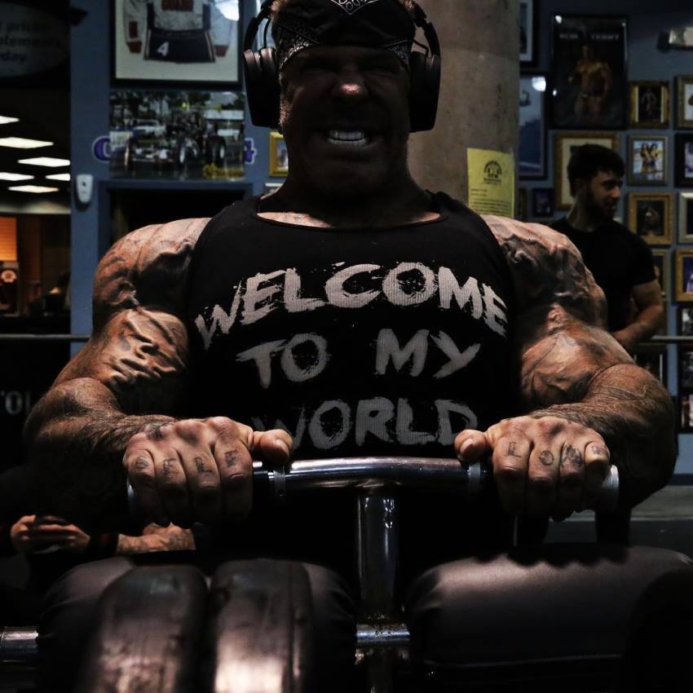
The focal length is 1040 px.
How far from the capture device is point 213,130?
4.61 metres

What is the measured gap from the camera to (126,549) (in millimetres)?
2246

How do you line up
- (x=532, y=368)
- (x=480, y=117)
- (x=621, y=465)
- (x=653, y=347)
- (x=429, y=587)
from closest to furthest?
(x=429, y=587), (x=621, y=465), (x=532, y=368), (x=480, y=117), (x=653, y=347)

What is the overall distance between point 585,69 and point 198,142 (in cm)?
196

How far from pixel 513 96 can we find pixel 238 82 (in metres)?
2.37

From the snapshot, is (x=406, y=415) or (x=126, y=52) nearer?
(x=406, y=415)

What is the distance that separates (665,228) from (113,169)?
272 cm

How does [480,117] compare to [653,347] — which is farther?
[653,347]

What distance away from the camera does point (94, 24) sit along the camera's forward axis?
15.1 ft

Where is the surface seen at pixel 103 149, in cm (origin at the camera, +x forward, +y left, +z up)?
(460, 108, 87)

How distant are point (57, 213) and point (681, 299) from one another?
308 cm

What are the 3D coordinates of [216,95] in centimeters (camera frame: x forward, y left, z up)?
(462, 58, 112)

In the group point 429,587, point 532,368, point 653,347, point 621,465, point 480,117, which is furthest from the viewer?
point 653,347

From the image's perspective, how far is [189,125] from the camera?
4578mm

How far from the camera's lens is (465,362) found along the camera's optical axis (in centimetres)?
144

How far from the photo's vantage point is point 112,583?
0.92 m

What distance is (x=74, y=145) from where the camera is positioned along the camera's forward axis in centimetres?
461

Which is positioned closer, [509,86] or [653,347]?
[509,86]

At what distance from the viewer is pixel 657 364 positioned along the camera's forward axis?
17.2 feet

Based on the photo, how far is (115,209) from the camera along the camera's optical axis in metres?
4.68

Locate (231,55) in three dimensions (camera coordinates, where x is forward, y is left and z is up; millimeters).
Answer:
(4602, 512, 1290)

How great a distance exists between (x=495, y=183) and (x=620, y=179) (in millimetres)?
1453

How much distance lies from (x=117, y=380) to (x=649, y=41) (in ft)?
14.7
